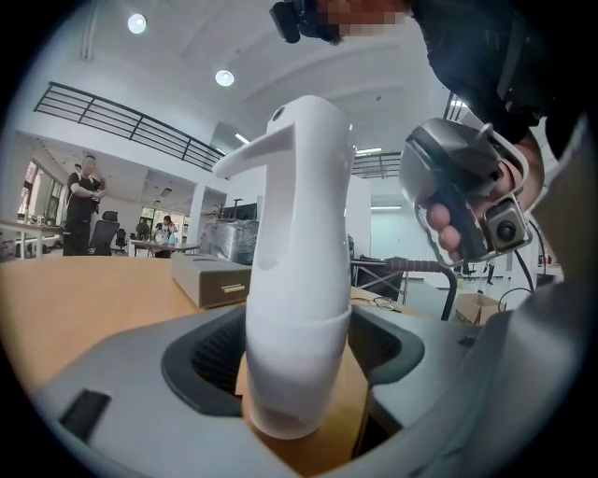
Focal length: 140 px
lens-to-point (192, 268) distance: 0.8 feet
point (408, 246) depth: 14.2 feet
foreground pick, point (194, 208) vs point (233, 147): point (194, 208)
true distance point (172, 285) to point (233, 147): 25.2 feet
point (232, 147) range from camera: 18.9 feet
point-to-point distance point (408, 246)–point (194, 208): 23.7 feet
